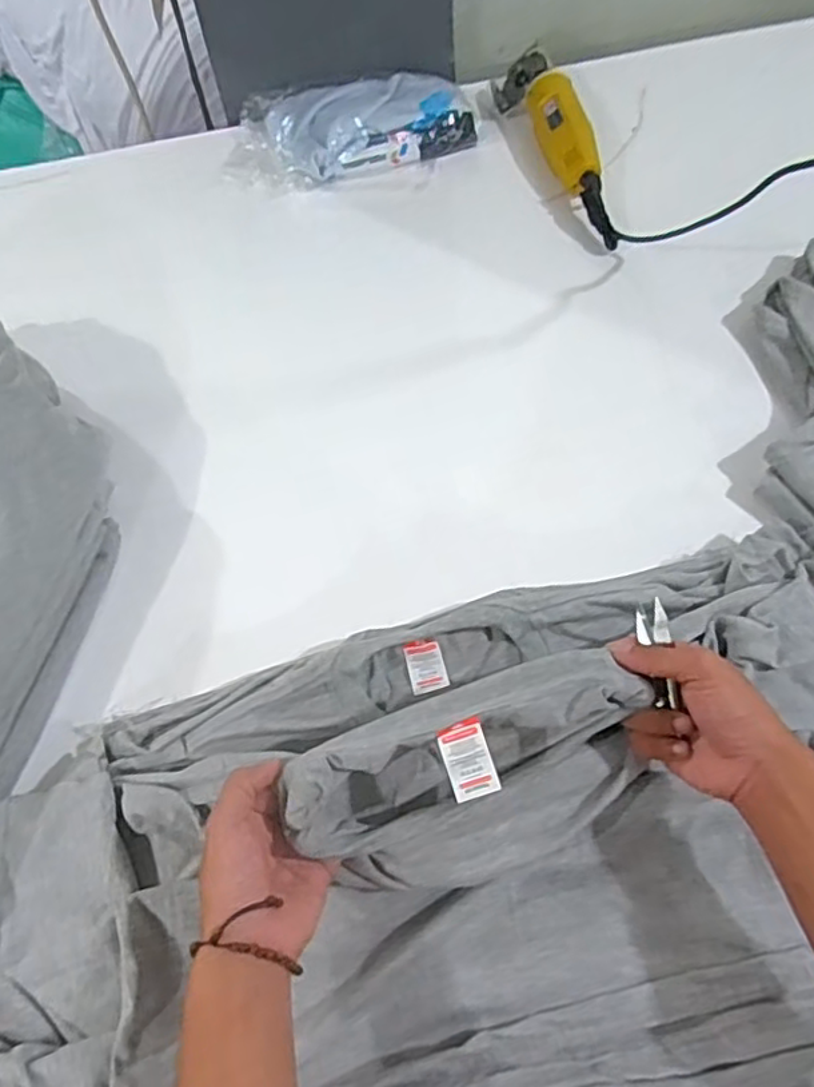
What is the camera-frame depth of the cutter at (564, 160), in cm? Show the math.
Edges: (494, 82), (619, 240)
Physical span across the line of sight ≈ 25.1 cm
Span in pixels = √((619 − 494)² + (240 − 82)²) = 201 px
Focal length ≈ 740 px
Distance = focal length × physical span / span in pixels = 740 × 25.1 / 201 = 92.4 cm
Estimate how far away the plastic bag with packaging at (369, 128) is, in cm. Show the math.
Edges: (230, 159), (475, 119)
Physical span across the line of sight ≈ 32.2 cm
Span in pixels = √((475 − 230)² + (159 − 119)²) = 248 px
Distance = focal length × physical span / span in pixels = 740 × 32.2 / 248 = 96.1 cm
